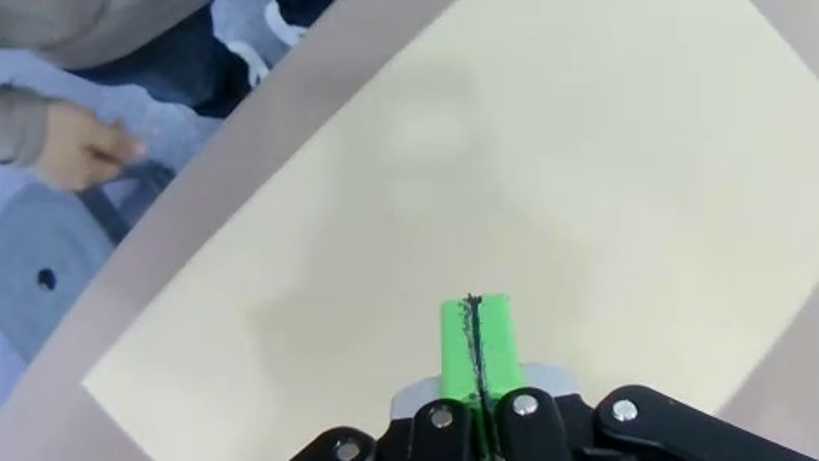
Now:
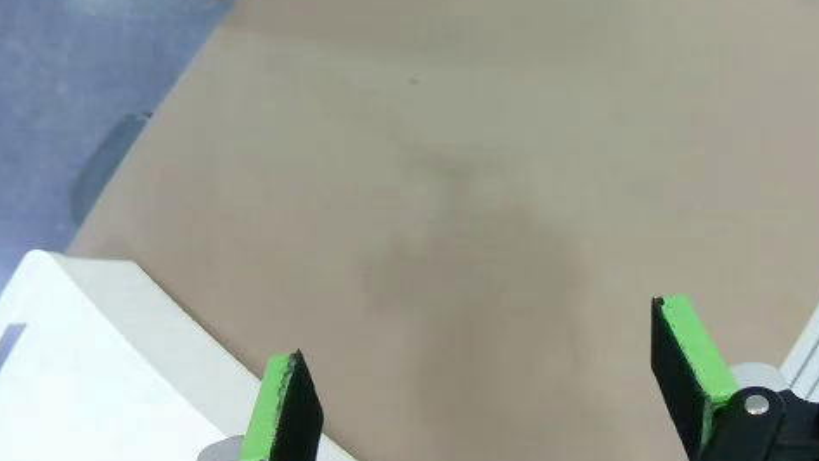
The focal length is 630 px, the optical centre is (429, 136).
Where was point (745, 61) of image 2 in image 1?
out of view
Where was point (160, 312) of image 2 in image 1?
out of view
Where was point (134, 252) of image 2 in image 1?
out of view
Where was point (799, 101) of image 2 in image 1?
out of view
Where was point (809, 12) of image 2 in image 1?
out of view
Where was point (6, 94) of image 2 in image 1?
out of view
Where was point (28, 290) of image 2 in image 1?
out of view
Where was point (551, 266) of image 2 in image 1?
out of view
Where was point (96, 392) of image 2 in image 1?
out of view
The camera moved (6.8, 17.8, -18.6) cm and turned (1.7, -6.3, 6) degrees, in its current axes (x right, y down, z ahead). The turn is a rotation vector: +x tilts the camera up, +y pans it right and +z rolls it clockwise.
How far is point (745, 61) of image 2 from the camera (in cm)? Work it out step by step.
In image 1: out of view, so can't triangulate
Depth by eye ≈ 52.2 cm
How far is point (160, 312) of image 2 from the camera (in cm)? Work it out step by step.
In image 1: out of view, so can't triangulate
Depth by eye ≈ 47.2 cm
